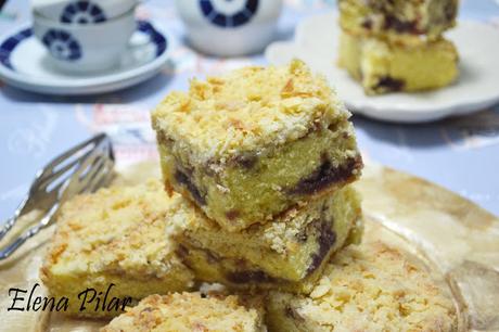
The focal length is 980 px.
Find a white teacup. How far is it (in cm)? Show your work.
Pixel: (85, 42)
Opposite edges: (41, 42), (129, 40)
Size in pixels = sqrt((129 - 41)^2 + (42 - 40)^2) = 88 px
Real size: about 7.5 cm
Distance from the camera = focal length * real size / size in pixels = 980 * 7.5 / 88 = 83.5 cm
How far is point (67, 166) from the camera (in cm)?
66.3
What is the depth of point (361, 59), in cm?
80.1
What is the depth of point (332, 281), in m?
0.56
